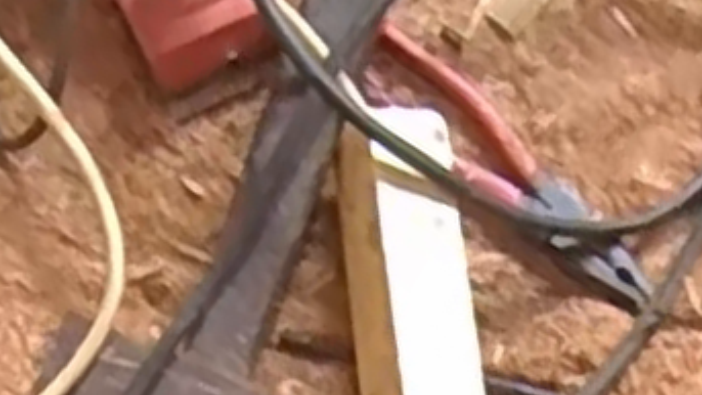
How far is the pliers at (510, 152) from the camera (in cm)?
70.8
